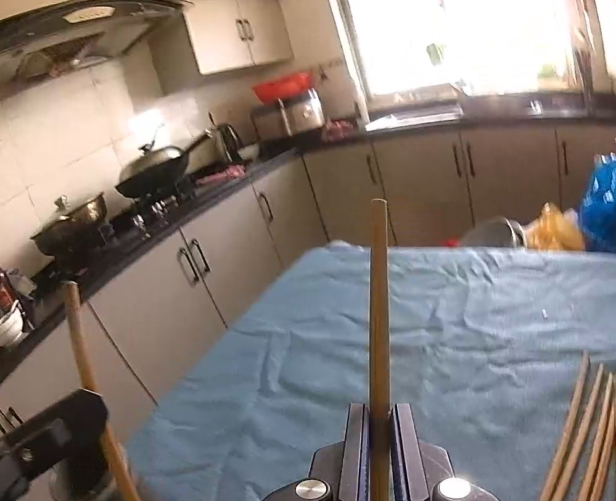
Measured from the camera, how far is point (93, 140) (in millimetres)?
1403

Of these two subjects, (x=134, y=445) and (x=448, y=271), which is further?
(x=448, y=271)

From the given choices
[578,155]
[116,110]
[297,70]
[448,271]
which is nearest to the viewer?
[448,271]

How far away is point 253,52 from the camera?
1.794m

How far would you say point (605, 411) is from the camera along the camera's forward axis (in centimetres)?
22.2

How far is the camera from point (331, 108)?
2104 mm

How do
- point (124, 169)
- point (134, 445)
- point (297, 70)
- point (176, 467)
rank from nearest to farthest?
point (176, 467) → point (134, 445) → point (124, 169) → point (297, 70)

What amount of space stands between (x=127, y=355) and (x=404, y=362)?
90.1 centimetres

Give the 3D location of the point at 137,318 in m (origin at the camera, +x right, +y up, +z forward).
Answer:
(-0.510, -0.177, 1.028)

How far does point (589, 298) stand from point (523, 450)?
231 millimetres

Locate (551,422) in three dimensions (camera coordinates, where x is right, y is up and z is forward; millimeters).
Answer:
(199, -138, 241)

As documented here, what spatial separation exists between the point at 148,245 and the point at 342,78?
1464 millimetres

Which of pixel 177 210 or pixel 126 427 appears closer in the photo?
pixel 126 427

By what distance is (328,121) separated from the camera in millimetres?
2078

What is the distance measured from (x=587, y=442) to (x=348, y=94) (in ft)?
6.838

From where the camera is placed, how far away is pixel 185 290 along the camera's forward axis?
1.184 meters

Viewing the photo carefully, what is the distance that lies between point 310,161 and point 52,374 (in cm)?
134.1

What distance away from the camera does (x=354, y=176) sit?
1.632 metres

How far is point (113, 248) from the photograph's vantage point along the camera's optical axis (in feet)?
3.625

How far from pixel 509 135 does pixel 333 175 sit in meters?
0.780

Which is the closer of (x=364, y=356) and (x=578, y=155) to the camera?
(x=364, y=356)

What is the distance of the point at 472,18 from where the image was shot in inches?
60.55

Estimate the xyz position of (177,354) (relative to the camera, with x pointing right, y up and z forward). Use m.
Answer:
(-0.429, -0.316, 1.141)
